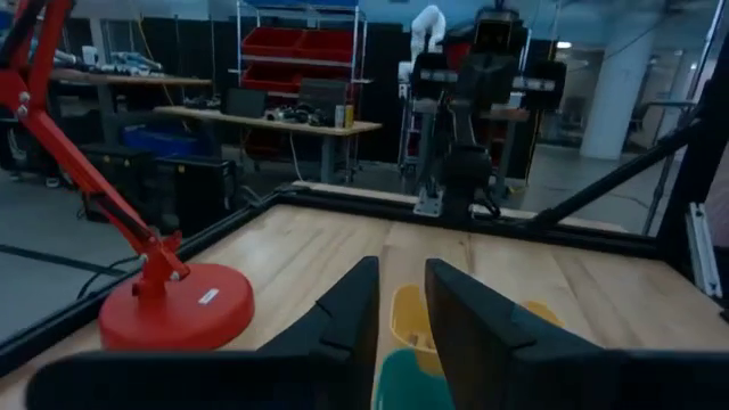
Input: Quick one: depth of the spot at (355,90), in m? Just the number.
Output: 3.58
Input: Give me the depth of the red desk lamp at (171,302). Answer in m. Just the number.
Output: 0.37
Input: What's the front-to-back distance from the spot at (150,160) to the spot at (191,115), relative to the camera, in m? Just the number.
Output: 0.43
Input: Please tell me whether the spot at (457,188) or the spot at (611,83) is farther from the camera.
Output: spot at (611,83)
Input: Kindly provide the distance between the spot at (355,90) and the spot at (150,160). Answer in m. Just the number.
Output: 1.93
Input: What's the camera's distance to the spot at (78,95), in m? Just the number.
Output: 3.18
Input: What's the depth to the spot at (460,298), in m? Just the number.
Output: 0.08
